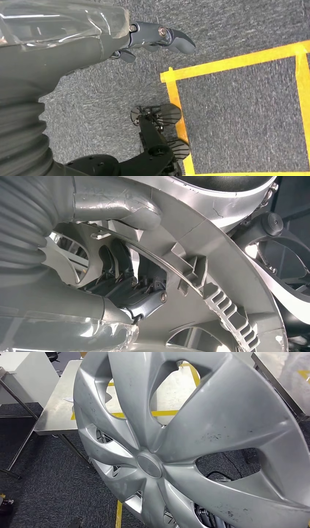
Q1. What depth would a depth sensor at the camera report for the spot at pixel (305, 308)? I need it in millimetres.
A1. about 184 mm

